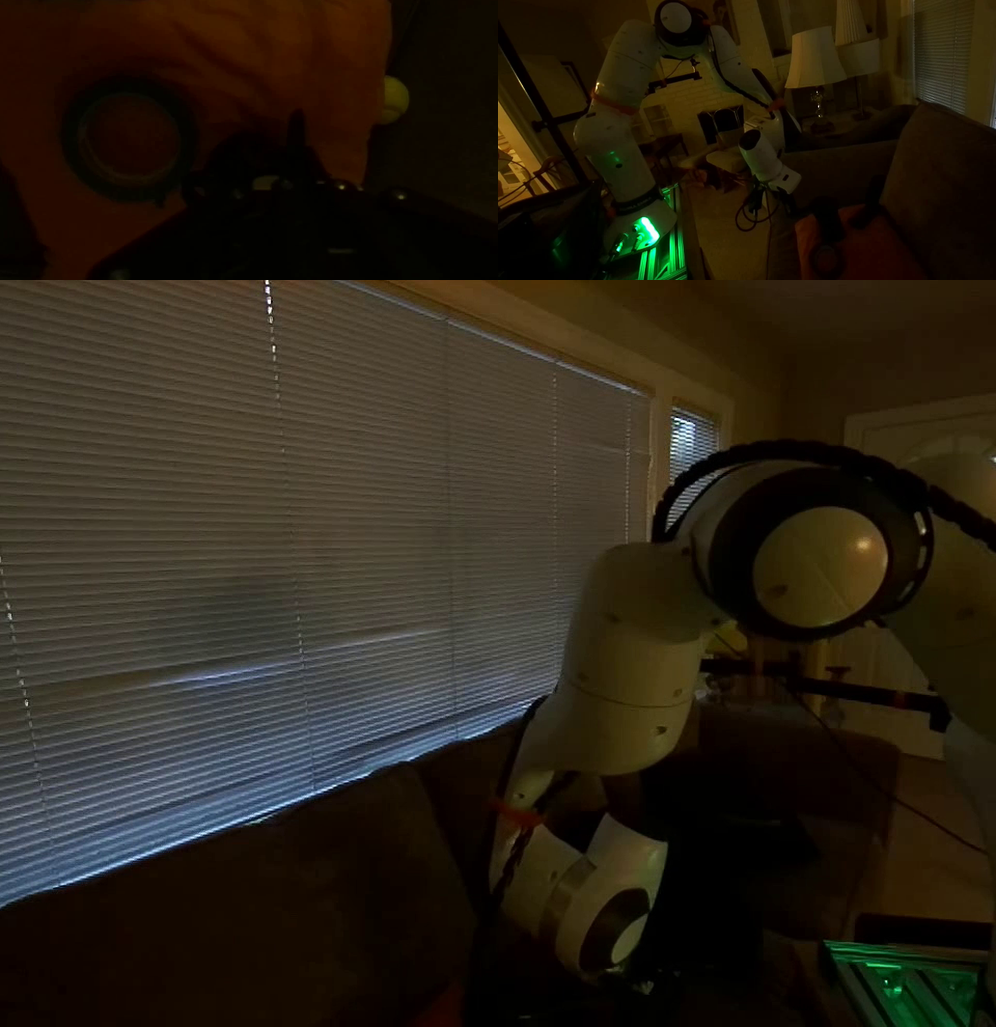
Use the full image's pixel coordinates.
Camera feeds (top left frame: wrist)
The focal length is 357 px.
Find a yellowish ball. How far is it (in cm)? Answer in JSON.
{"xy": [396, 100], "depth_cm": 41.5}
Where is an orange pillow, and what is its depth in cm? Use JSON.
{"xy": [225, 30], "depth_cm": 29.9}
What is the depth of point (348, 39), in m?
0.32
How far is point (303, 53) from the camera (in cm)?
31.0
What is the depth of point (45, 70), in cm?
29.3
